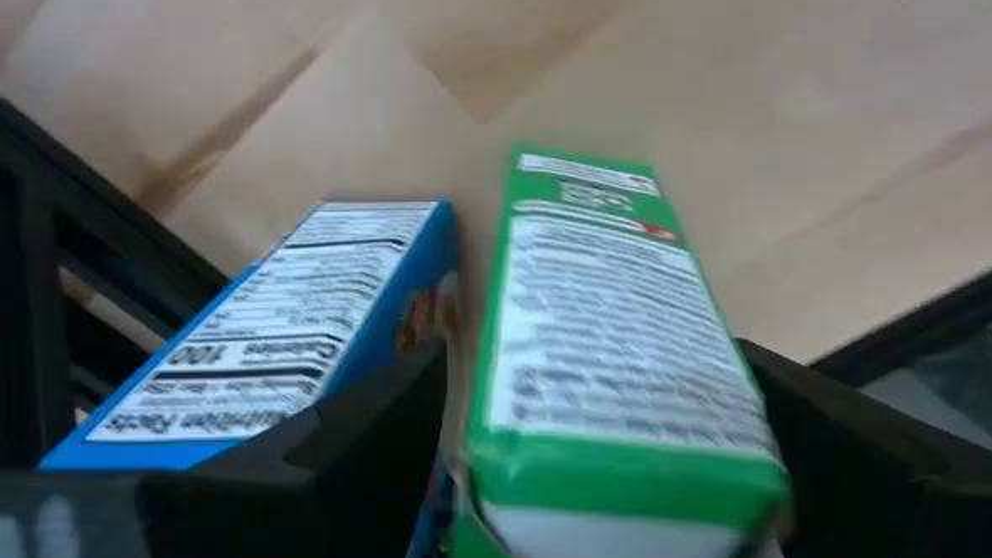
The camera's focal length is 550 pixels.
If the gripper were to line up with the blue box seen at (x=254, y=375), would it shift left or right?
left
distance from camera to the blue box seen at (x=254, y=375)? (Unit: inches)
3.9 in
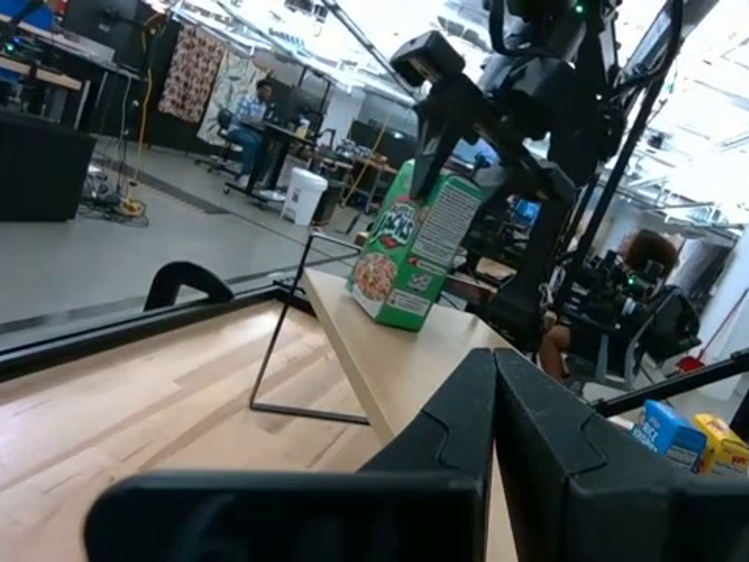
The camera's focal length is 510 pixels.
If the gripper were to line up with the board seen at (x=358, y=341), would it shift left or right?
left
distance from camera to the board seen at (x=358, y=341)? (Unit: inches)
13.6 in
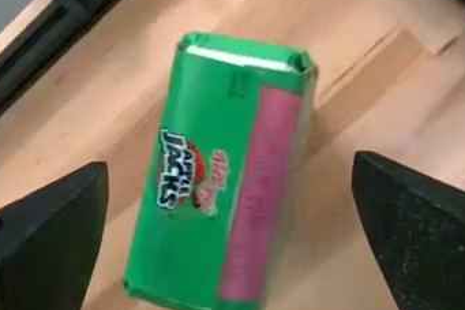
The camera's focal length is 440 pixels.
distance from camera to the box seen at (x=228, y=183)? (Unit: inches)
5.1 in
